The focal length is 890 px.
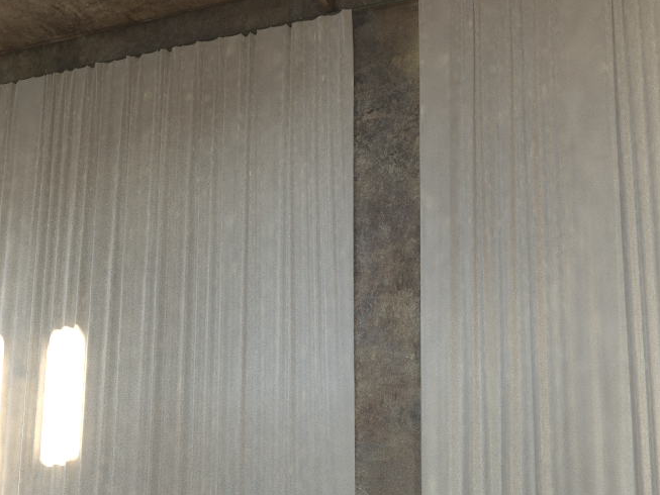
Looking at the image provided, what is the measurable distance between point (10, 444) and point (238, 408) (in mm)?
3721

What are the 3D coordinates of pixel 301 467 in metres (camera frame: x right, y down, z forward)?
(-0.38, 2.84, 11.29)

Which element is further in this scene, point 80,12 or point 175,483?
point 80,12

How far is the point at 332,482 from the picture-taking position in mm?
11051

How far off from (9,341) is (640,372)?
9.18 meters

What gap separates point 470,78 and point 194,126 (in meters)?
4.15

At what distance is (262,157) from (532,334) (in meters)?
4.72

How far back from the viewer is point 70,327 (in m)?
13.3

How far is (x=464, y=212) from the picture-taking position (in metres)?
11.6

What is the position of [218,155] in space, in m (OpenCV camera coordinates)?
(-1.60, -1.30, 13.37)

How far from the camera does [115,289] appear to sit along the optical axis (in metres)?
13.3

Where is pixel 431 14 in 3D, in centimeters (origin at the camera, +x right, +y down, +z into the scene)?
(140, -313, 1280)

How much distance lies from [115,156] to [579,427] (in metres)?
8.07

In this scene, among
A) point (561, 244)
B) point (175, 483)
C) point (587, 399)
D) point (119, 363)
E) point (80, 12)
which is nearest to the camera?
point (587, 399)

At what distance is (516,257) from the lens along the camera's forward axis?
11.2 m

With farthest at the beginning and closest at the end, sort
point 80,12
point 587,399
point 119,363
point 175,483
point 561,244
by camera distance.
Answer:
point 80,12 → point 119,363 → point 175,483 → point 561,244 → point 587,399

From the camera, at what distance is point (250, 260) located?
12.6 metres

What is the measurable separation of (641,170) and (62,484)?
8899 millimetres

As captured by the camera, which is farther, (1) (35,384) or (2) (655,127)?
(1) (35,384)

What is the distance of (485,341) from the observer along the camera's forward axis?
430 inches

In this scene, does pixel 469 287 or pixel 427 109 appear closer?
pixel 469 287

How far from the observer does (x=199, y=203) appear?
13159 mm

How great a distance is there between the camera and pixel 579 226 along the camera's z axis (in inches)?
433
